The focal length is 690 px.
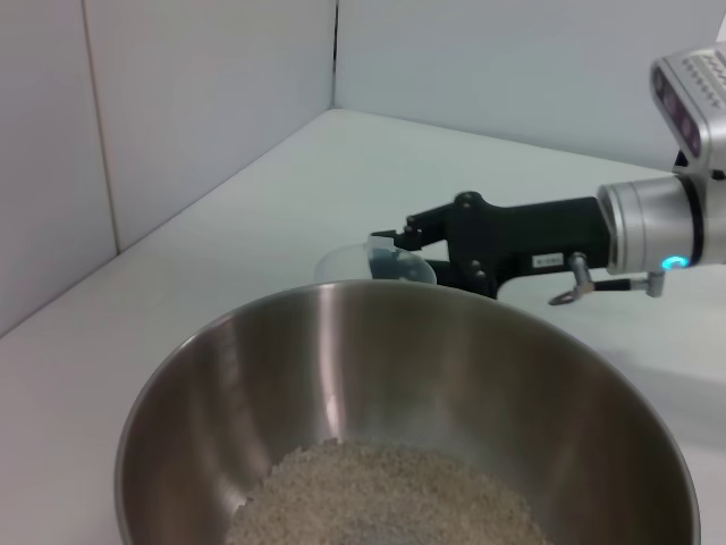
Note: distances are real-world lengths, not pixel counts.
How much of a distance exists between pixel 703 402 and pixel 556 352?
154mm

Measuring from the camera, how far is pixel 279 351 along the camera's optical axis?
0.35 metres

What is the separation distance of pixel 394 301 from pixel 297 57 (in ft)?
1.41

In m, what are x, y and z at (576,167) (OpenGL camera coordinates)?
(0.232, 0.113, -0.728)

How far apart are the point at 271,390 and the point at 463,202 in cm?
17.1

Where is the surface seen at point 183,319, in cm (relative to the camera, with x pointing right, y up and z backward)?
(-11.8, -3.0, -47.6)

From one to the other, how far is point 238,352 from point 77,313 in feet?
0.62

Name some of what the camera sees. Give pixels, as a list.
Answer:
- clear grain cup (346, 261)

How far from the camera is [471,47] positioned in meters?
0.75

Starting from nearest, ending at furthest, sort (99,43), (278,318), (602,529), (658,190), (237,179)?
(602,529) → (278,318) → (658,190) → (99,43) → (237,179)

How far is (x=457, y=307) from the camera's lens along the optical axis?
0.37m

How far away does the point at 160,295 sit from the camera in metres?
0.50

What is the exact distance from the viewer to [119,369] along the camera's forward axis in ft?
1.41

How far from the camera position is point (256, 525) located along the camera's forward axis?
33.2 centimetres

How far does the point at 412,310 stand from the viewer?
37.5cm

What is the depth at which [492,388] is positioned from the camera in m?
0.37

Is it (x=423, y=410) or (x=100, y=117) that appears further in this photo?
(x=100, y=117)

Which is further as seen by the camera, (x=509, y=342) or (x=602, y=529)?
(x=509, y=342)
